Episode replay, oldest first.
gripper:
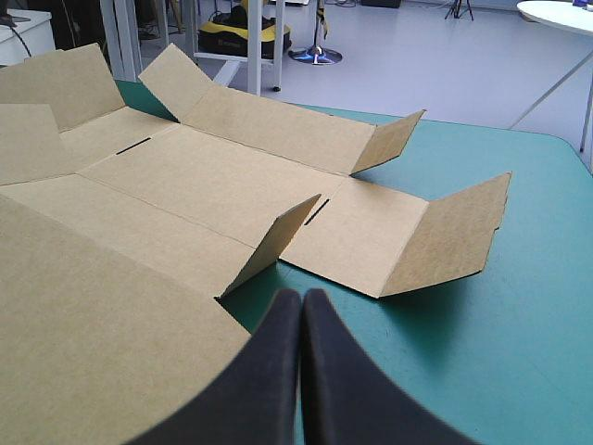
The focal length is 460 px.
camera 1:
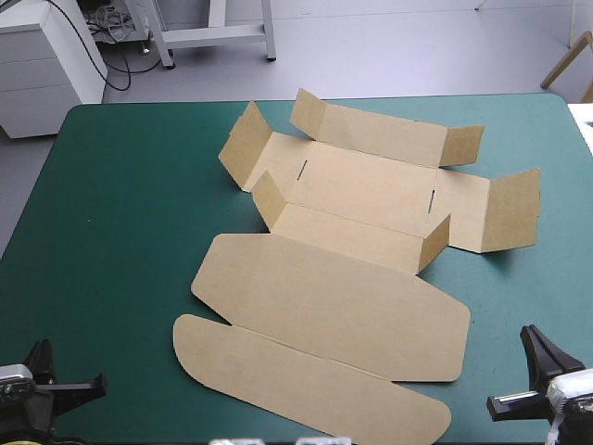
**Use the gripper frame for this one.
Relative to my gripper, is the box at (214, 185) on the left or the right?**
left

